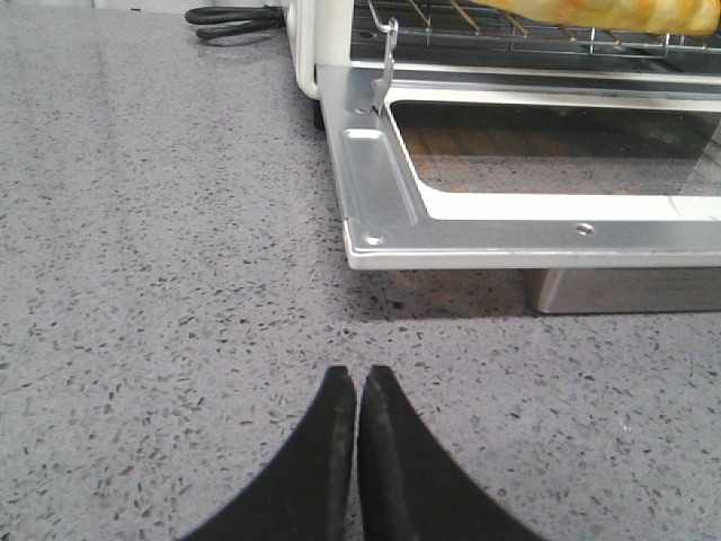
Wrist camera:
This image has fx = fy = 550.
1. State the lateral offset of the oven with respect to the gripper tips.
A: 9 cm to the right B: 9 cm to the left
A
2. In the left-right direction, how far is the bread from the fingers?
A: 14 cm to the left B: 14 cm to the right
B
3. How far should I advance the hand so its fingertips are level with the oven?
A: 41 cm B: 24 cm
B
4. wrist camera vertical offset from the gripper axis to the bread
A: 8 cm up B: 8 cm down
A
